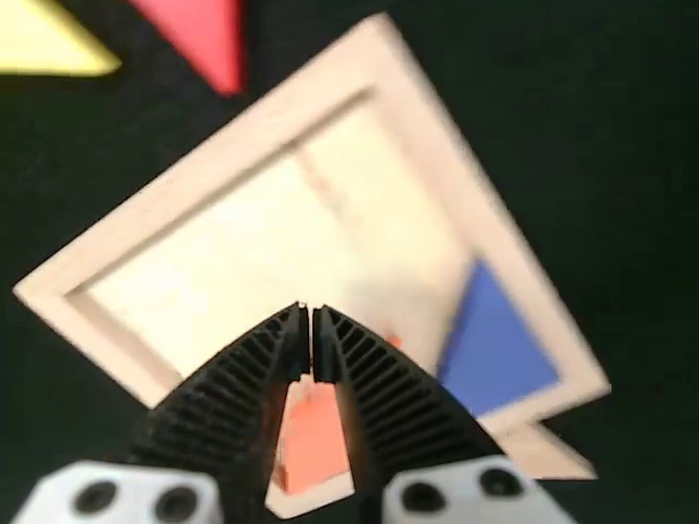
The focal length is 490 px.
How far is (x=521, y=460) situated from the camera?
166 millimetres

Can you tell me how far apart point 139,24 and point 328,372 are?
0.302 ft

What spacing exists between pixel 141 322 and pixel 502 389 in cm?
11.2

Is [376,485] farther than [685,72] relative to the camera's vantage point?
No

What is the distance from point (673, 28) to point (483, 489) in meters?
0.11

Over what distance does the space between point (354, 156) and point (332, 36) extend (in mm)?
28

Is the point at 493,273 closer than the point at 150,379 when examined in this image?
Yes

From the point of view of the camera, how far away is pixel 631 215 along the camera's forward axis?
0.431ft

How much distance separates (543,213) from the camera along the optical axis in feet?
0.43

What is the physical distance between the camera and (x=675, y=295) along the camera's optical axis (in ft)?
0.47

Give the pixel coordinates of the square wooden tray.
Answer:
(222, 165)

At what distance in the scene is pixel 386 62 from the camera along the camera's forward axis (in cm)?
10.8

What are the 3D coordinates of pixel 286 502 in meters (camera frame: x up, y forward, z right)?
(-0.091, 0.183, -0.021)

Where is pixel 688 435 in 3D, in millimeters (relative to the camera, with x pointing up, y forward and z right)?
(-61, 168, 117)

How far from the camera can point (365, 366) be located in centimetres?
10.7

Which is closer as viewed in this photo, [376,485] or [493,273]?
[376,485]

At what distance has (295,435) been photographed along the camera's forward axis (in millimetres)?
167

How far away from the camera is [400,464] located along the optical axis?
0.267 ft
